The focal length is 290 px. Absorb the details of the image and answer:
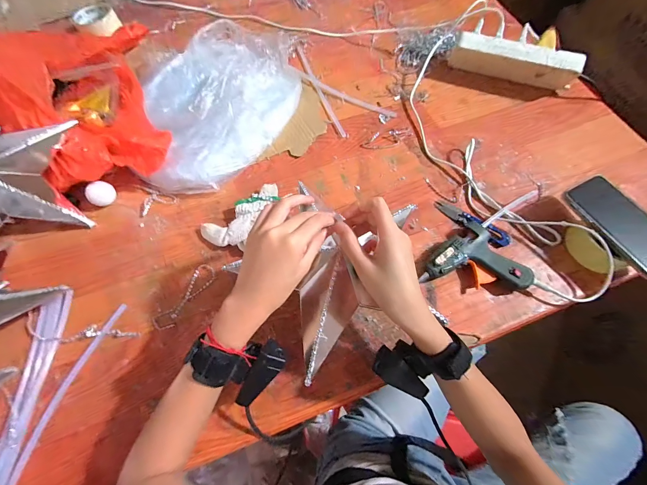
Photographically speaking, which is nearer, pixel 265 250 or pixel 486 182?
pixel 265 250

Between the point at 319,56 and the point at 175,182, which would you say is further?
the point at 319,56

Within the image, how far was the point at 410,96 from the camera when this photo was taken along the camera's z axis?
58.5 cm

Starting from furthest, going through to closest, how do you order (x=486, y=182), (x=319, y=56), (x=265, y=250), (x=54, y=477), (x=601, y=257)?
(x=319, y=56) > (x=486, y=182) > (x=601, y=257) > (x=54, y=477) > (x=265, y=250)

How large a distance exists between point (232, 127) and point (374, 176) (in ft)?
0.826

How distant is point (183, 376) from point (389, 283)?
0.229 metres

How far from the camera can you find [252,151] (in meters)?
0.503

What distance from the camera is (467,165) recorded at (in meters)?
0.515

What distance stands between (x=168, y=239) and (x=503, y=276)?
0.503m

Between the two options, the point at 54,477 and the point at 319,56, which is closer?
the point at 54,477

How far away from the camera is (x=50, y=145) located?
0.461 metres

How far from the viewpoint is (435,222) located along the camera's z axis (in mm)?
473

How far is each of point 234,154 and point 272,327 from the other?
0.287m

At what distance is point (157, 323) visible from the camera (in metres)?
0.416

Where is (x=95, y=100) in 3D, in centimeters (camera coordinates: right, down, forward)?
(-41.2, -25.7, 53.2)

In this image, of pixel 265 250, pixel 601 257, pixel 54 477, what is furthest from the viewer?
pixel 601 257

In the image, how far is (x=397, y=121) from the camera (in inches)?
22.37

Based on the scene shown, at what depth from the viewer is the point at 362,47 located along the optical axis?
655mm

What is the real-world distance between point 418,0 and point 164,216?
2.713ft

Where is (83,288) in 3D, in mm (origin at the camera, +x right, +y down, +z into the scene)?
(-354, 67, 435)

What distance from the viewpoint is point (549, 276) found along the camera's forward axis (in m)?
0.439

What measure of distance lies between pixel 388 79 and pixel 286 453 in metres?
0.983

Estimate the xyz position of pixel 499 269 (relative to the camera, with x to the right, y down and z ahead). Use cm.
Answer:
(24.6, 3.8, 41.2)
